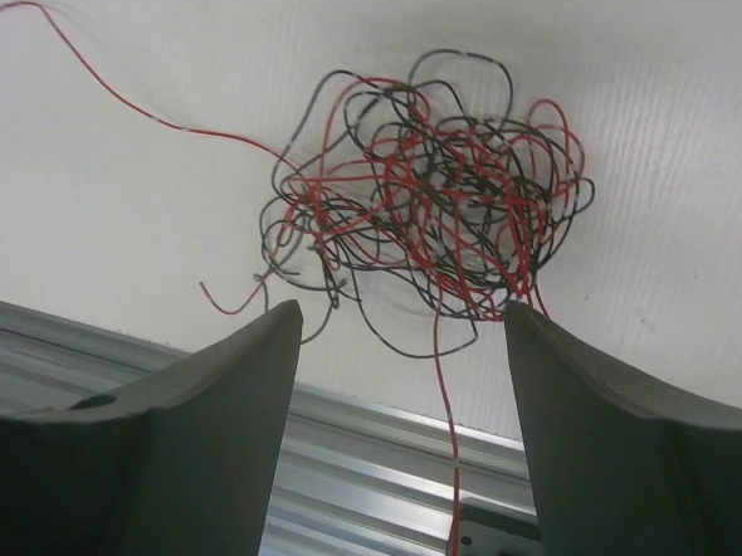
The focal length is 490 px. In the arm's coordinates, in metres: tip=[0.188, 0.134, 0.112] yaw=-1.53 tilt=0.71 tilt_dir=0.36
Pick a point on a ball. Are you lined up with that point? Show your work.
Ball: at (429, 223)
Spot straight below the gripper: (457, 248)
Error right in the image ≈ -0.014 m
Error up in the image ≈ 0.013 m
Image right, in the arm's axes = (cos(yaw), sin(yaw)) = (cos(-1.53), sin(-1.53)) = (0.041, -0.999)
Image up, in the arm's axes = (-sin(yaw), cos(yaw)) = (0.999, 0.041)
Move = error right × image right + error up × image up = -0.014 × (0.041, -0.999) + 0.013 × (0.999, 0.041) = (0.012, 0.015) m
Goal = tip + move = (0.188, 0.134) + (0.012, 0.015) = (0.200, 0.149) m
Distance to move = √(0.012² + 0.015²) = 0.019 m
Lined up (within 0.02 m)? 0.019 < 0.02, so yes
